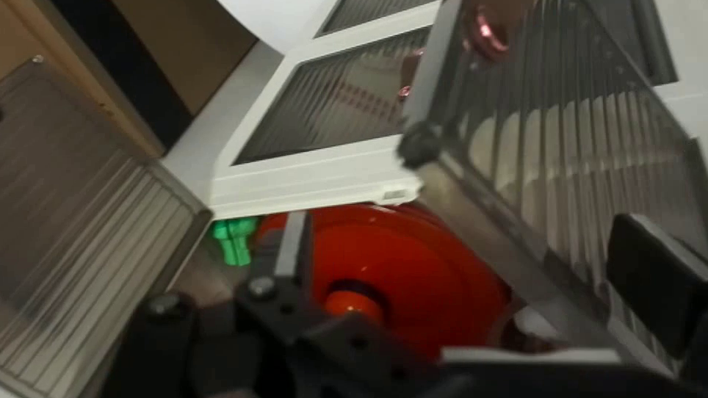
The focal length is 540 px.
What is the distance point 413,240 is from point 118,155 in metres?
0.274

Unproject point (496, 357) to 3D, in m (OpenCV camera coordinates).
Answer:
(0.026, 0.029, 0.100)

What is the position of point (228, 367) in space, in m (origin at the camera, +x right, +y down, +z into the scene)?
(-0.026, 0.035, 0.114)

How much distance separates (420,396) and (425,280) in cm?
47.8

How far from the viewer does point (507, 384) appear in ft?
0.301

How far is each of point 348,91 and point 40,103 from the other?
27.9 centimetres

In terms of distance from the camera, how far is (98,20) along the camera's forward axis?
1.198 metres

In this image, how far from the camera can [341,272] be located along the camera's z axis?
0.573 m

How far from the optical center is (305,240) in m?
0.141

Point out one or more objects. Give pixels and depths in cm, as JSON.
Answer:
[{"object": "red lidded pot", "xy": [416, 255], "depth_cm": 53.5}]

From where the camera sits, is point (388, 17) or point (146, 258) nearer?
point (146, 258)

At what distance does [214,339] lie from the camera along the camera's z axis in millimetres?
111

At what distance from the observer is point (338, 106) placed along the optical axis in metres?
0.543

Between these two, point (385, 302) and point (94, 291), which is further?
point (385, 302)

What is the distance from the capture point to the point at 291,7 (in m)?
0.959

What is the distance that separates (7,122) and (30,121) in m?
0.015

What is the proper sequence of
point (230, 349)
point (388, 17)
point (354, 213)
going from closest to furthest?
point (230, 349) → point (354, 213) → point (388, 17)

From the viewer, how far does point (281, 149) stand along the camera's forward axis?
52.4cm
